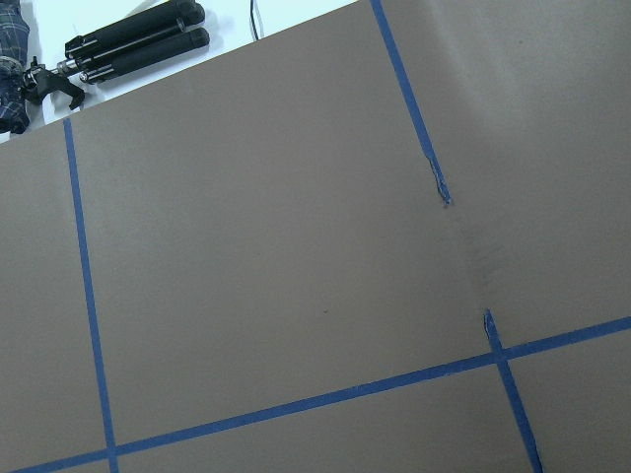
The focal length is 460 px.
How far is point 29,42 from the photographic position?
0.74 meters

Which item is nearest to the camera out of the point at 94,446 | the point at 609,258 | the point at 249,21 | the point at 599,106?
the point at 609,258

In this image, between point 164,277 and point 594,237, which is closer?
point 594,237

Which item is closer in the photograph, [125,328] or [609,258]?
[609,258]

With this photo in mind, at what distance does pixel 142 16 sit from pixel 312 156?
359 mm

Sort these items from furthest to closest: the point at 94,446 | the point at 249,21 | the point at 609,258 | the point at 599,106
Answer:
the point at 249,21 > the point at 94,446 > the point at 599,106 > the point at 609,258

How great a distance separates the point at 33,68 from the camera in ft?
2.20

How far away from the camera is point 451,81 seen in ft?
1.54

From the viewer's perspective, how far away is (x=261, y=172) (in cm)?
49.7

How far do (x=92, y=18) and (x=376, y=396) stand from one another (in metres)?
0.70

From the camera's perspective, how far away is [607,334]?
1.292 feet

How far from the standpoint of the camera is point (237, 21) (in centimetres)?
65.6

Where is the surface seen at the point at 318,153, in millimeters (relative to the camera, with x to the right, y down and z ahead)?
(3, -91, 487)

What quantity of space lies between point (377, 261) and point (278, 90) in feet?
0.73

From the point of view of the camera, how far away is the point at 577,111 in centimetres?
43.4

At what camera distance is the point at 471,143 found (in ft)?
1.48

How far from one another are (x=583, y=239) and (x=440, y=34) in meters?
0.25

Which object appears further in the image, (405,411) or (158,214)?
(158,214)

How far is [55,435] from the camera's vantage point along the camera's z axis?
49.4cm

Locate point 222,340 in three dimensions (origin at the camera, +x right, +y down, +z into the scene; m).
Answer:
(-0.096, 0.104, 0.472)

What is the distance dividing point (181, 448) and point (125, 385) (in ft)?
0.30

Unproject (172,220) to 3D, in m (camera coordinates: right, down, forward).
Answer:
(-0.161, -0.021, 0.512)

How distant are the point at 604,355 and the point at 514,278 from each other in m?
0.10
